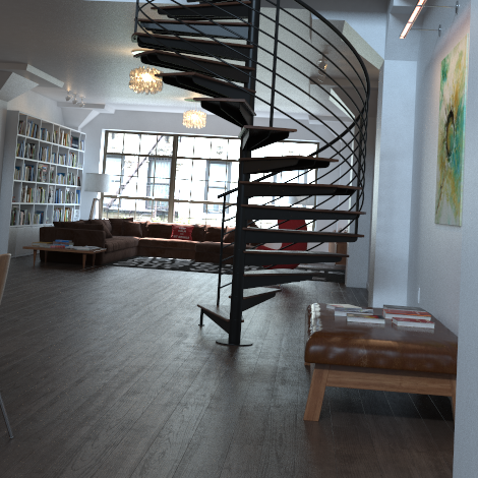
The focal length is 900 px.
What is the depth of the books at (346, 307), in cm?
606.5
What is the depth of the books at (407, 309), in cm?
606.6
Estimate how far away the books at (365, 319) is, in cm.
547.6
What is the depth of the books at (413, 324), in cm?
542.2
